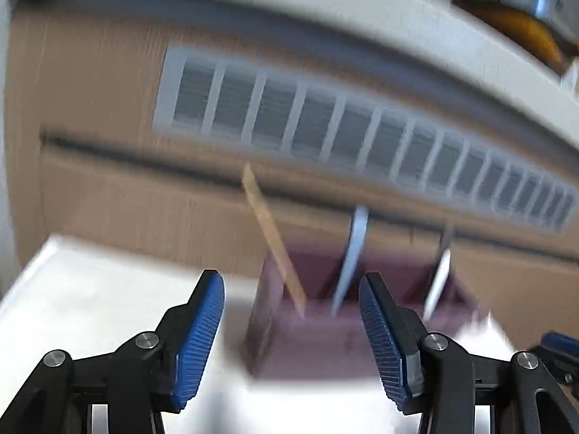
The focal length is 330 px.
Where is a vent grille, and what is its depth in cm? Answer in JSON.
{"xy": [307, 118], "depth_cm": 29.2}
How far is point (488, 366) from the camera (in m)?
0.066
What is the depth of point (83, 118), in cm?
27.3
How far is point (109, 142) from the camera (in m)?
0.287
